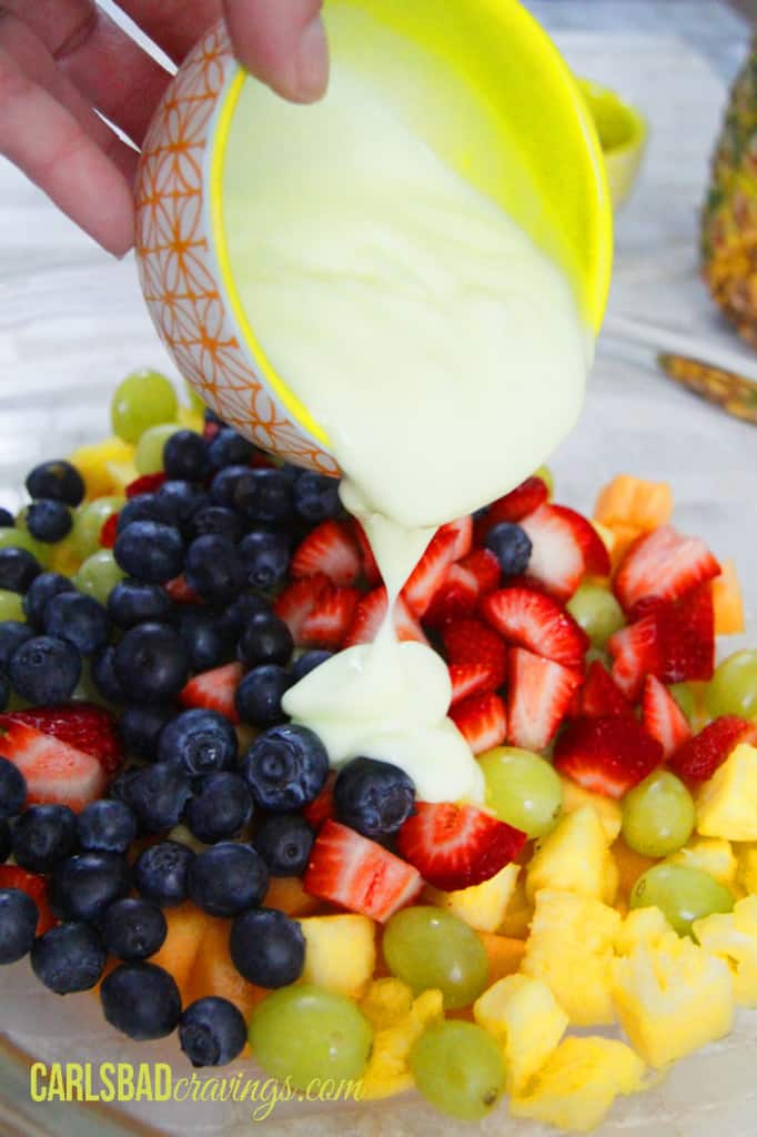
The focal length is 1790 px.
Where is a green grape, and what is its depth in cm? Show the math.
Position in the image: (310, 1035)
Edges: (250, 1025), (371, 1045)
Span in the image = √((371 - 250)² + (1045 - 1025)²) = 123 px
Real span ≈ 2.1 cm
Distance = focal length × real span / span in the image = 1790 × 2.1 / 123 = 30.6 cm
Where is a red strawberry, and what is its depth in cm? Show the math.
Position in the image: (457, 844)
Edges: (396, 838), (520, 851)
Span in the image = √((520 - 396)² + (851 - 838)²) = 125 px
Real span ≈ 2.4 cm
Distance = focal length × real span / span in the image = 1790 × 2.4 / 125 = 34.4 cm
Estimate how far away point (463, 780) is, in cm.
35.6
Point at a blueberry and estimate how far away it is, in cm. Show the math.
Position in the image: (285, 767)
Edges: (263, 807), (309, 727)
Span in the image = √((309 - 263)² + (807 - 727)²) = 92 px
Real span ≈ 1.7 cm
Distance = focal length × real span / span in the image = 1790 × 1.7 / 92 = 33.1 cm
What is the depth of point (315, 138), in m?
0.31
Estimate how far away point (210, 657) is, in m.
0.38
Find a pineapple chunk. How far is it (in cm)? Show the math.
Position in the image: (574, 954)
Edges: (559, 892), (592, 1026)
Span in the image = √((592 - 559)² + (1026 - 892)²) = 138 px
Real span ≈ 2.5 cm
Distance = focal length × real span / span in the image = 1790 × 2.5 / 138 = 32.4 cm
